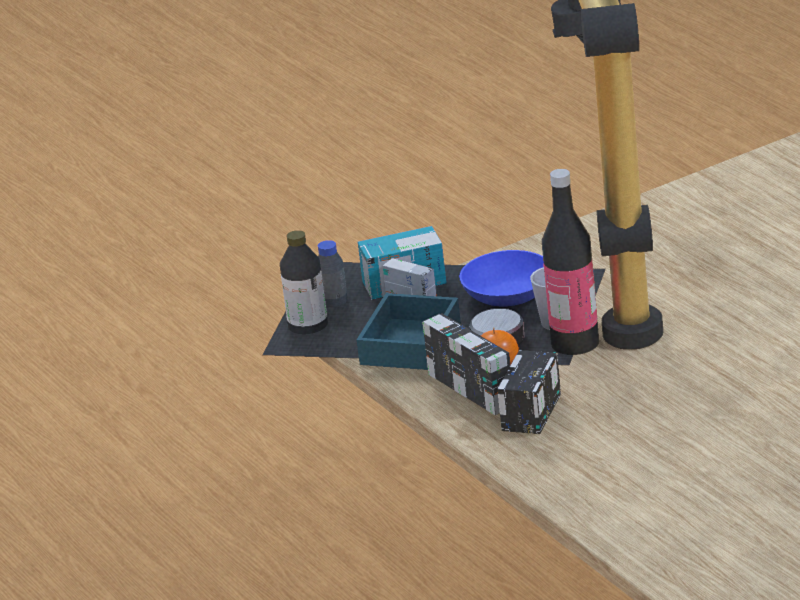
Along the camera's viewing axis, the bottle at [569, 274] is 5.05 meters out.
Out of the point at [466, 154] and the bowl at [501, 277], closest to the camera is the bowl at [501, 277].
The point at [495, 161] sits 7.07 meters from the camera.
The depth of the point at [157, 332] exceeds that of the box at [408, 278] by 1.30 meters.
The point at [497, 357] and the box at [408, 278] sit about 0.37 meters from each other.
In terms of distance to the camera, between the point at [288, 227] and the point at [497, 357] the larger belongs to the point at [288, 227].
